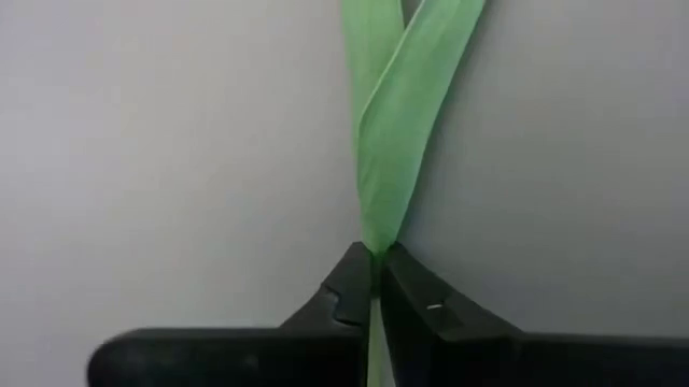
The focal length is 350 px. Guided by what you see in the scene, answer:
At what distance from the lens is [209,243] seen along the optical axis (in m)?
0.126

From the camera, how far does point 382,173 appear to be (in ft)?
0.294

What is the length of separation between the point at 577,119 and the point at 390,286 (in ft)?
0.184

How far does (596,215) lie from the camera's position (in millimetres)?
75

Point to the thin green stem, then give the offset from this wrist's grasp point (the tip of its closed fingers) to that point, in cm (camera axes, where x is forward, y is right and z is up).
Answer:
(377,242), offset (-1.0, -0.2, 0.5)

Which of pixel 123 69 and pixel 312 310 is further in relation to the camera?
pixel 123 69

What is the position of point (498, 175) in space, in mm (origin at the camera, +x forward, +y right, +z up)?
(81, 36, 5)

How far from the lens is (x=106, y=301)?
6.32 inches

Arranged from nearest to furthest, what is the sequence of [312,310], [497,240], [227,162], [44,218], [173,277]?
1. [312,310]
2. [497,240]
3. [227,162]
4. [173,277]
5. [44,218]

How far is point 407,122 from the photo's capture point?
8.4 cm

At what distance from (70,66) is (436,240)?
153mm

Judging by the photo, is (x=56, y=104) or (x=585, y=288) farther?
(x=56, y=104)

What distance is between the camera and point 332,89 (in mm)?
94

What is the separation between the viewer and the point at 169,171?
0.414 ft

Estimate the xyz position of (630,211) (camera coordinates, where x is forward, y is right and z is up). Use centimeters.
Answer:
(7.2, 5.9, -0.3)

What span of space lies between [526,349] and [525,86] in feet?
0.197

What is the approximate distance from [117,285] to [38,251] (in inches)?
2.35

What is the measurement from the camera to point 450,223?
0.089m
